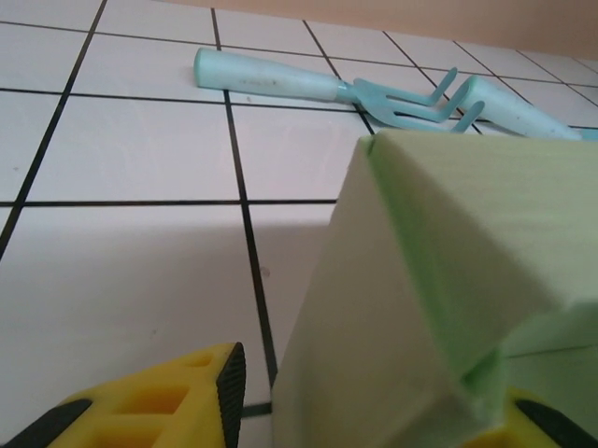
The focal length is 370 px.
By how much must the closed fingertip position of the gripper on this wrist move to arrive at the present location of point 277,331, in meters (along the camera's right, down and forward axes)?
(-0.009, 0.007, 0.049)

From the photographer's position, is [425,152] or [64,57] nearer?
[425,152]

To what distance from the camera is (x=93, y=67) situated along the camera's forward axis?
0.837 ft

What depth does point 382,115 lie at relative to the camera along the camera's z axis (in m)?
0.270

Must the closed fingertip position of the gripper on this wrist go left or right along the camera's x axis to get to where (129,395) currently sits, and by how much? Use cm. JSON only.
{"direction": "left", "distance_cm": 3.2}

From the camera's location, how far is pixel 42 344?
12.3cm

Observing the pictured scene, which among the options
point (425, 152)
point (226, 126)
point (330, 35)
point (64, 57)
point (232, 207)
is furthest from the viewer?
point (330, 35)

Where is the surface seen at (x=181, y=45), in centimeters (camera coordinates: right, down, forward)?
(-9.7, -15.2, 30.7)

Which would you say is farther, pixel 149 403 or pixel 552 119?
pixel 552 119

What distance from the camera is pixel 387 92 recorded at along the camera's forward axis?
0.994 feet

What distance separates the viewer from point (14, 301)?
0.132 m

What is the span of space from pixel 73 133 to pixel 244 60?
120mm

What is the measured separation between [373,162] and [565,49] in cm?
65.1

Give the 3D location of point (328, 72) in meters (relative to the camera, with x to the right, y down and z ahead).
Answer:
(0.027, -0.135, 0.324)

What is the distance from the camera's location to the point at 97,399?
0.209ft

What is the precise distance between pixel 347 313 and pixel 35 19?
35.5cm

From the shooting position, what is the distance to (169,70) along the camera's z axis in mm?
272

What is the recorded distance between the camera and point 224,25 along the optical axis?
14.01 inches

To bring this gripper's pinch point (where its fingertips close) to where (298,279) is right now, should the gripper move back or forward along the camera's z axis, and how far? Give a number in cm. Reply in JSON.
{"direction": "forward", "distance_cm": 6.8}

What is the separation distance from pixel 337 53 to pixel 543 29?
35.8cm

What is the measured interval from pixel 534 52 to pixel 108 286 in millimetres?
596

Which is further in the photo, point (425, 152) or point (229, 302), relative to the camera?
point (229, 302)

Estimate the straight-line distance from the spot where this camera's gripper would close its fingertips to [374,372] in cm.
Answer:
3.4

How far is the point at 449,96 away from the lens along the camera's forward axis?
337 millimetres

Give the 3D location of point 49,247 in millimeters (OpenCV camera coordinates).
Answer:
(-101, 9, 149)

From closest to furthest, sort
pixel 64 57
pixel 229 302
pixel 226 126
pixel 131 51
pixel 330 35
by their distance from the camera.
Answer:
pixel 229 302
pixel 226 126
pixel 64 57
pixel 131 51
pixel 330 35

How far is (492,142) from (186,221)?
13.7cm
